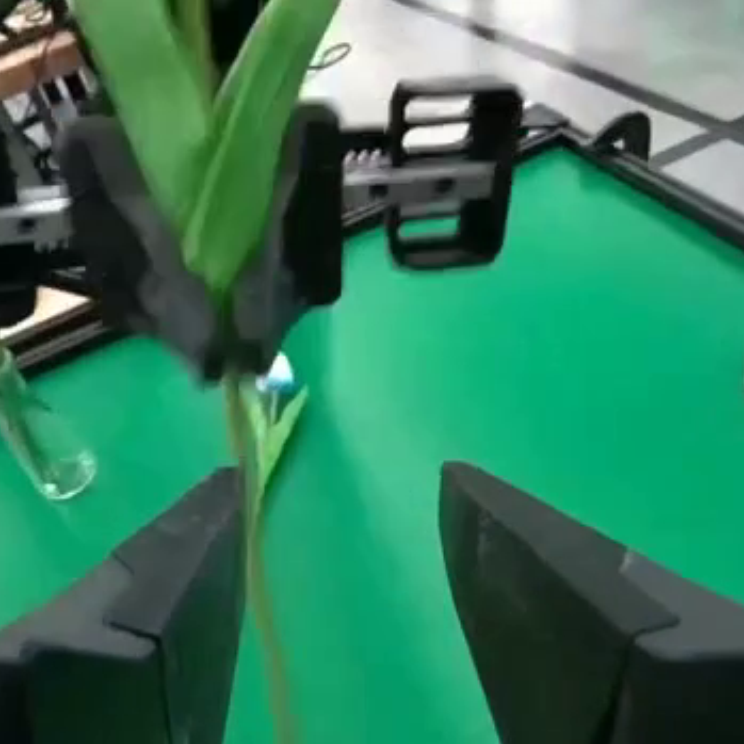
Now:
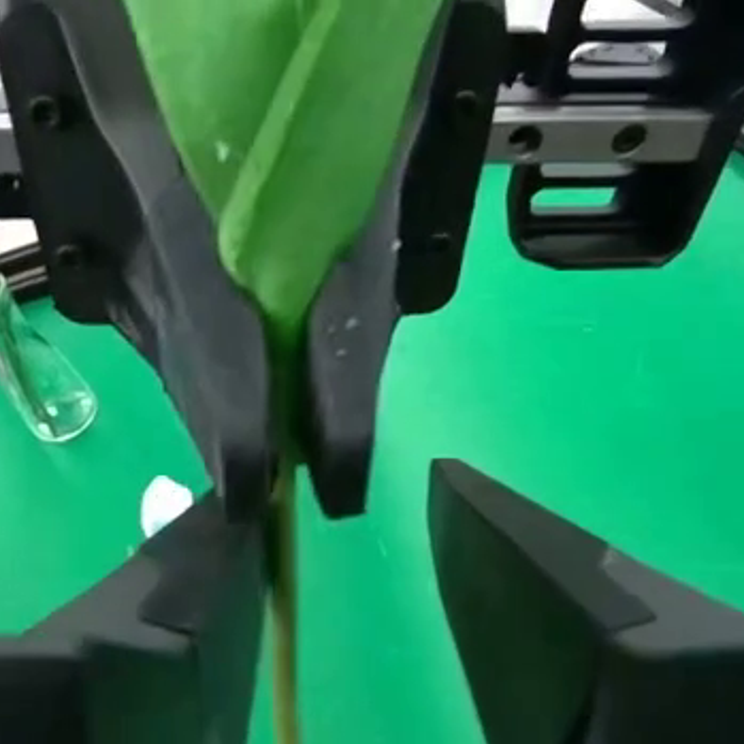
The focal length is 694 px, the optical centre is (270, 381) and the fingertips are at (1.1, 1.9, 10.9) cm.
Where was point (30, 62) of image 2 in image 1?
[77, 172]
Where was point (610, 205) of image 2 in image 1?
[455, 229]
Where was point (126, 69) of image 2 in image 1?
[130, 173]
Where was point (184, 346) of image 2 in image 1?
[175, 311]
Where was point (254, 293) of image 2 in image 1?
[204, 279]
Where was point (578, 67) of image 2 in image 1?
[409, 145]
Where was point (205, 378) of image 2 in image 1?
[187, 321]
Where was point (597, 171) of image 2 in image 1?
[438, 208]
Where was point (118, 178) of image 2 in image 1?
[127, 231]
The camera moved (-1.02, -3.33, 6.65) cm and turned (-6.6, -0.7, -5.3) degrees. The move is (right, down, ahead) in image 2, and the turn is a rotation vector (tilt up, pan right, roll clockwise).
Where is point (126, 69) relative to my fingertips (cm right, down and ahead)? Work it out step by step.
In image 1: (130, 173)
Lens distortion: too large to triangulate
Depth ≈ 9.9 cm
Right of the camera = (x − centre x) × depth / focal length = (126 − 270) × 9.9 / 694 = -2.1 cm
Down from the camera = (y − centre y) × depth / focal length = (69 − 381) × 9.9 / 694 = -4.5 cm
From the fingertips = (right, down, depth) − fingertips = (-2.1, -4.5, 9.9) − (1.1, 1.9, 10.9) = (-3.2, -6.4, -1.0) cm
Between the fingers? no
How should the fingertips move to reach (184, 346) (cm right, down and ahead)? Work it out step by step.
In image 1: (175, 311)
Lens distortion: small
Corrected for the turn = (175, 311) rotated by (6.6, 0.7, 5.3) degrees = (193, 221)
Disparity in y = 221 − 346 = -125 px
Pixels from centre = 221 − 381 = -160 px
Depth = (focal length × move down − pixels from centre × move ahead) / disparity = (694 × (-3.33) − (-160) × 6.65) / (-125) = (-2311.02 − (-1064)) / (-125) = -1247.02 / (-125) = 10.0 cm
Right of the camera = (x − centre x) × depth / focal length = (184 − 270) × 10.0 / 694 = -1.2 cm
Down from the camera = (y − centre y) × depth / focal length = (346 − 381) × 10.0 / 694 = -0.5 cm
From the fingertips = (right, down, depth) − fingertips = (-1.2, -0.5, 10.0) − (1.1, 1.9, 10.9) = (-2.3, -2.4, -0.9) cm
Between the fingers? no
